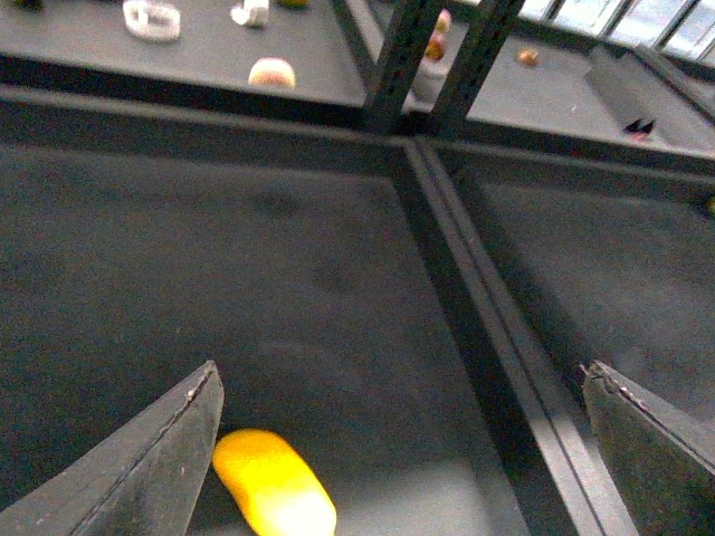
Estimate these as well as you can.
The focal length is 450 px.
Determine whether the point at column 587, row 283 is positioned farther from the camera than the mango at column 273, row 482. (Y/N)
Y
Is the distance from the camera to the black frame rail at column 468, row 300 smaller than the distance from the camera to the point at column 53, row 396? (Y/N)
N
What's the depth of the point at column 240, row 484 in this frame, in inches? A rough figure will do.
14 in
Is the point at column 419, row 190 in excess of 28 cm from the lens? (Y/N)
Y
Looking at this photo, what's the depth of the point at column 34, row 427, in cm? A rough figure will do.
38 cm
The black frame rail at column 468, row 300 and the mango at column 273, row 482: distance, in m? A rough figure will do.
0.31 m
